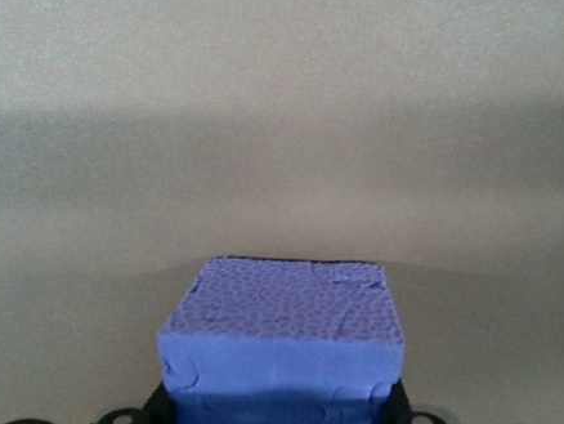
Q: point column 380, row 373 or point column 21, row 179 nearer to camera
A: Point column 380, row 373.
Q: At what distance from the camera does the purple-blue block near column 283, row 398 appear (meters)?
A: Approximately 0.127 metres.
Q: Point column 399, row 348 is how far from the camera (meters)?
A: Approximately 0.123 metres.
Q: Let me check the distance from the purple-blue block near column 283, row 398 to point column 117, row 101. I need it in meters.
A: Approximately 0.108 metres.
Q: Which one's further back, point column 375, row 320 or point column 117, row 101?
A: Point column 117, row 101.
Q: Estimate the distance from the camera to point column 474, row 298. I need it in meters.
A: Approximately 0.177 metres.
